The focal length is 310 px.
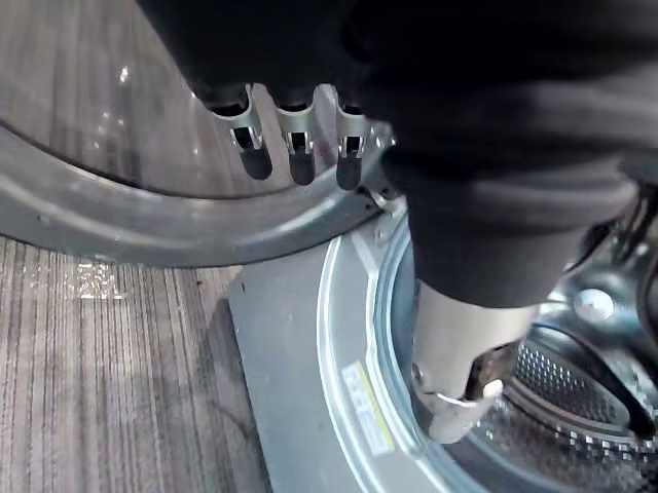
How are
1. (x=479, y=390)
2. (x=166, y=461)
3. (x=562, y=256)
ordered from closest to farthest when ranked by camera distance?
(x=562, y=256) → (x=479, y=390) → (x=166, y=461)

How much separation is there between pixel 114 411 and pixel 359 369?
319mm

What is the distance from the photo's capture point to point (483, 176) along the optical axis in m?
0.052

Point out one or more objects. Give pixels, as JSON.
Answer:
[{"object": "steel drum", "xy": [561, 385]}]

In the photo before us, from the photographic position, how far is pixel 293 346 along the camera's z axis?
37.1 centimetres

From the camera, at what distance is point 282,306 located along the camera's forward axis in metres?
0.399

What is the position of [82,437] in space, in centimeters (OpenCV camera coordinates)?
(-29.2, 20.7, 35.4)

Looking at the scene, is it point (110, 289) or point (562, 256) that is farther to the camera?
point (110, 289)

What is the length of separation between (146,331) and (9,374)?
0.480 ft

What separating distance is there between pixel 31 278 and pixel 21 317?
5.8 centimetres

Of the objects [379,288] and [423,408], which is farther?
[379,288]

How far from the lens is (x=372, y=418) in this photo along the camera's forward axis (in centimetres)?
29.1

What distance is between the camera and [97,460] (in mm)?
350

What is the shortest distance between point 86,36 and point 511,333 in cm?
28.4

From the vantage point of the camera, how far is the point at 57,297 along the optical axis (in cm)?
41.6

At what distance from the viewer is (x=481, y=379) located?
8.3 centimetres

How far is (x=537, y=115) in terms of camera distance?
1.63 inches

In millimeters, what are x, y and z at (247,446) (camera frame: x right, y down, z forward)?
(-131, 276, 451)
